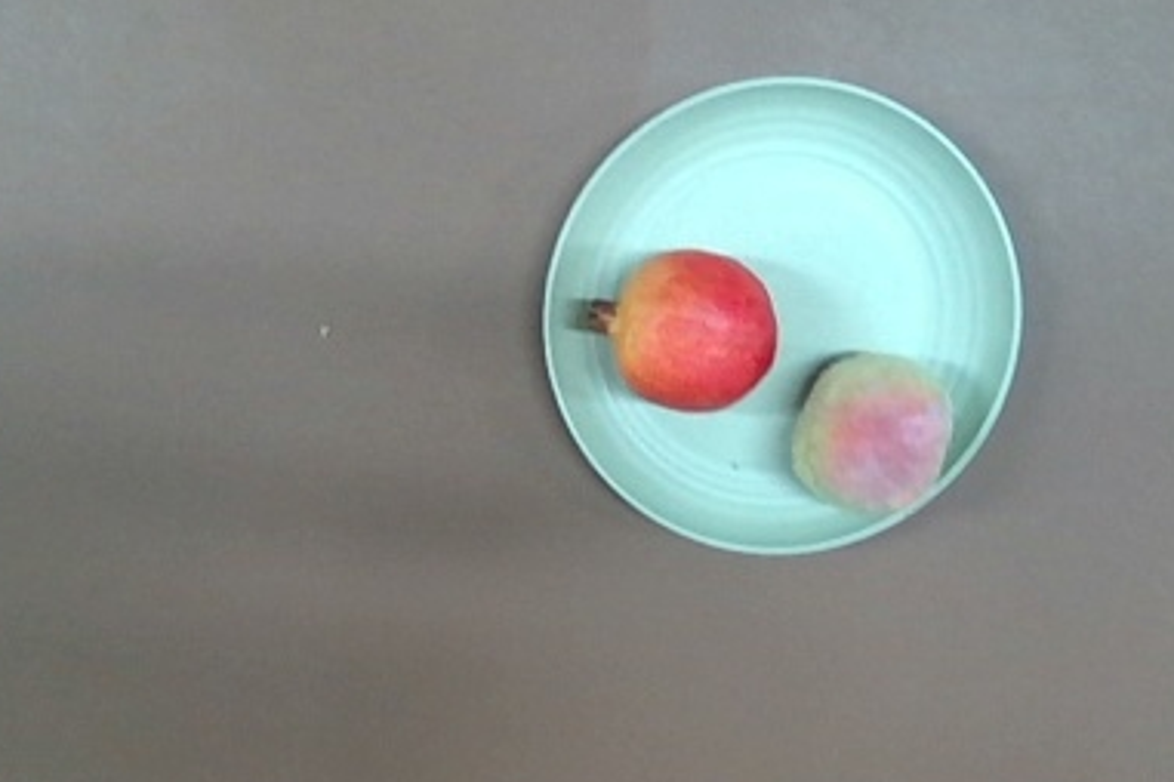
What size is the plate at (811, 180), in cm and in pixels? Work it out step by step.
Physical size ≈ 23.0 cm
Edges: (543, 315), (1021, 315)
Size in pixels = 1021 - 543 = 478 px
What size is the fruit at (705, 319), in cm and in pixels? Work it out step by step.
Physical size ≈ 7.6 cm
Edges: (624, 380), (760, 280)
Size in pixels = sqrt((760 - 624)^2 + (380 - 280)^2) = 169 px
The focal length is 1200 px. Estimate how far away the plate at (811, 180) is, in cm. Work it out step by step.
Distance from the camera = focal length * physical size / size in pixels = 1200 * 23.0 / 478 = 57.7 cm
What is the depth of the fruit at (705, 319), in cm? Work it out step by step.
Distance from the camera = focal length * physical size / size in pixels = 1200 * 7.6 / 169 = 54.0 cm
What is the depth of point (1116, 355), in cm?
57.7
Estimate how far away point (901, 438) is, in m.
0.53
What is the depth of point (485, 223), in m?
0.59
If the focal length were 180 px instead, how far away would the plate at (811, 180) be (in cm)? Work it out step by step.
Distance from the camera = focal length * physical size / size in pixels = 180 * 23.0 / 478 = 8.7 cm
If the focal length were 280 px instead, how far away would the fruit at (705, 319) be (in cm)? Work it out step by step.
Distance from the camera = focal length * physical size / size in pixels = 280 * 7.6 / 169 = 12.6 cm
